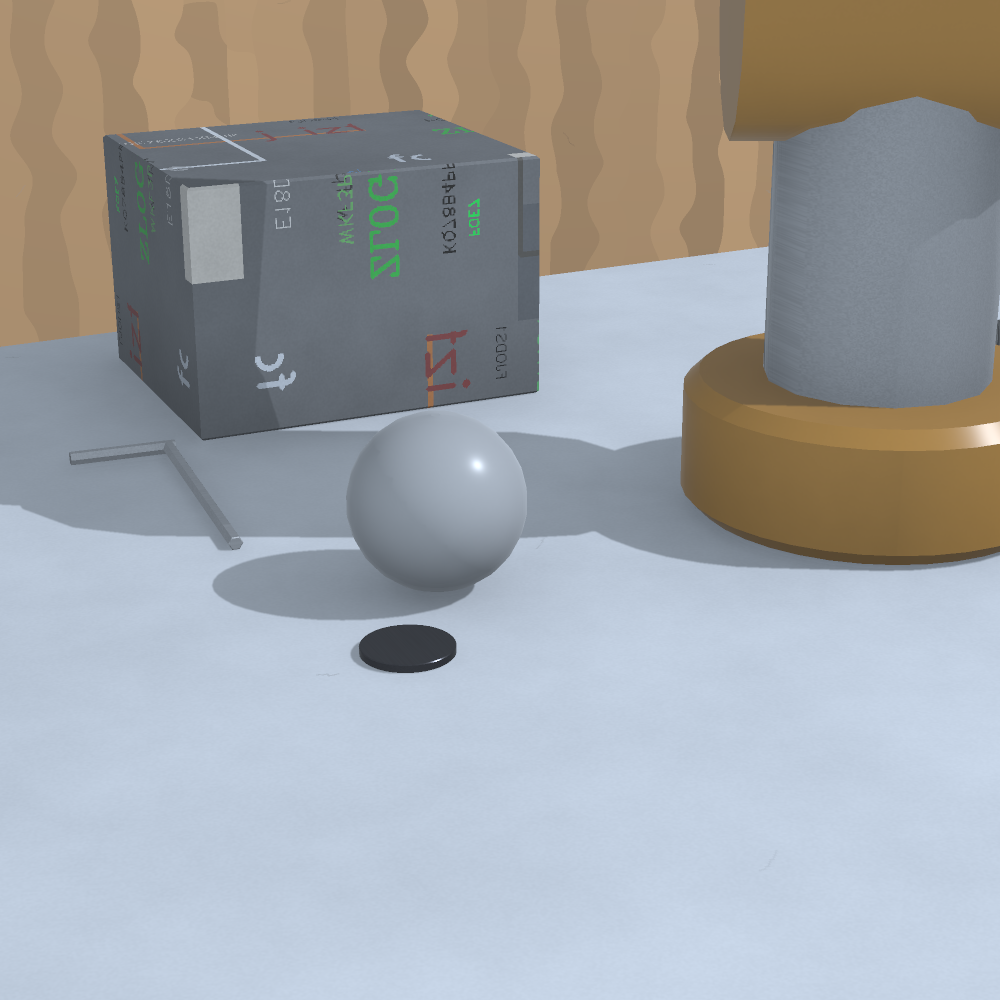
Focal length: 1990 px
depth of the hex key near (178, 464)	55.0 cm
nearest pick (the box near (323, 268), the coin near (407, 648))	The coin
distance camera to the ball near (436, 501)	44.9 cm
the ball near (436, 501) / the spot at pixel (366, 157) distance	17.8 cm
